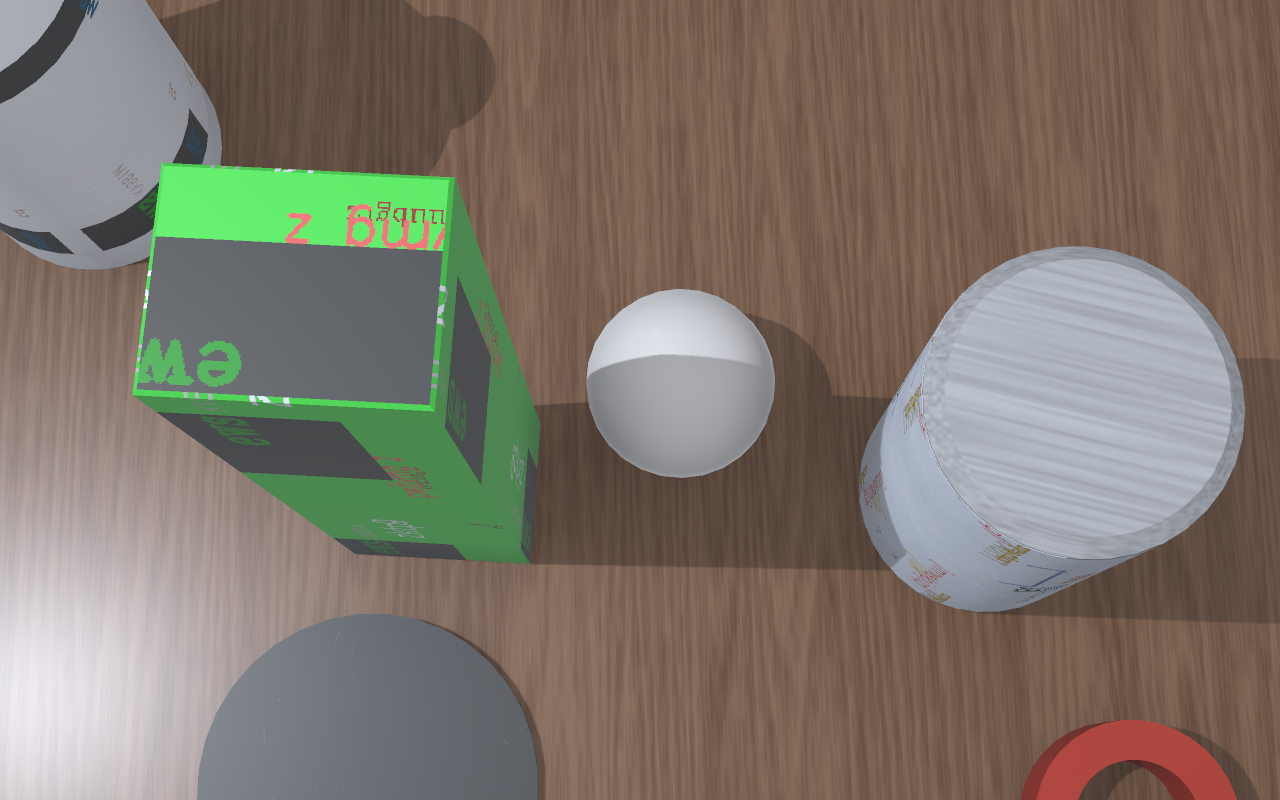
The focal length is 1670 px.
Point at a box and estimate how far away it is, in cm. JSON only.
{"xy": [343, 355], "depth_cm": 26.4}
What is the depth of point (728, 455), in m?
0.431
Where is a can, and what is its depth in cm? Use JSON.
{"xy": [1052, 430], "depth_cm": 33.9}
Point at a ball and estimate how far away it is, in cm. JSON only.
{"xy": [680, 383], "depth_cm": 41.7}
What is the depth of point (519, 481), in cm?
41.1
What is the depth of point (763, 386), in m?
0.428
